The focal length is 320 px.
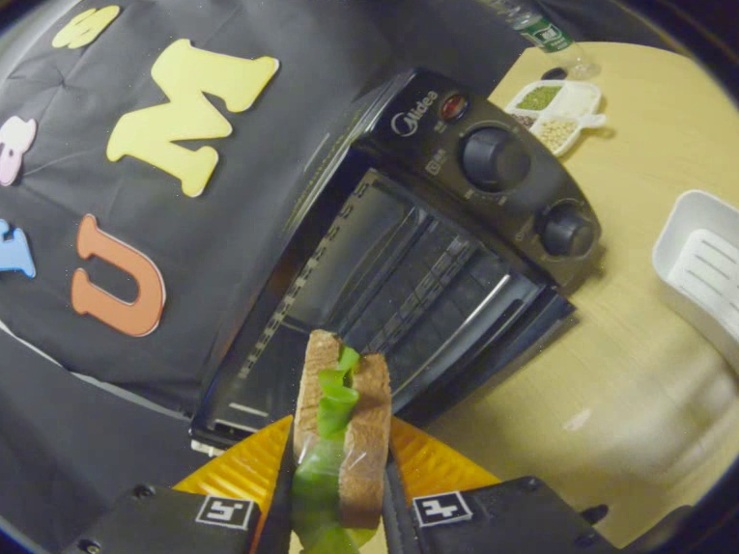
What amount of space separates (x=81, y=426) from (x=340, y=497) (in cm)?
85.9

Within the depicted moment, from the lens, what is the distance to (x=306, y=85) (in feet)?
1.41

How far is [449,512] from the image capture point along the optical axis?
0.06 metres

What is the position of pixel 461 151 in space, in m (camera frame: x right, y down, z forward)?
(0.045, -0.068, 0.131)

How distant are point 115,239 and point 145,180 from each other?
172 millimetres

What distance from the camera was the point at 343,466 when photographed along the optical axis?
0.301 feet

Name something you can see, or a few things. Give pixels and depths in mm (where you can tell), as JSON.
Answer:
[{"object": "oven", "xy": [416, 259]}, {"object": "sandwich", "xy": [339, 432], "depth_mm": 103}]

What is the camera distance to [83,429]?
1.388ft

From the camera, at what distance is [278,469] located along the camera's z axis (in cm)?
8.6

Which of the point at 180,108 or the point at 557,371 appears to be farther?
the point at 180,108

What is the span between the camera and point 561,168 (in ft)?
0.48

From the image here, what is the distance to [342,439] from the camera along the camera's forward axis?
101mm

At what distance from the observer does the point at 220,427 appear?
0.640ft

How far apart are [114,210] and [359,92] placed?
0.56 metres

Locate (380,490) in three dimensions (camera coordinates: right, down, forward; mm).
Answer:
(7, 86, 85)

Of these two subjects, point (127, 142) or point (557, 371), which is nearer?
point (557, 371)

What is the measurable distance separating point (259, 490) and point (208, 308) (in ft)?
2.02

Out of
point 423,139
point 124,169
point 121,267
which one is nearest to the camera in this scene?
point 423,139
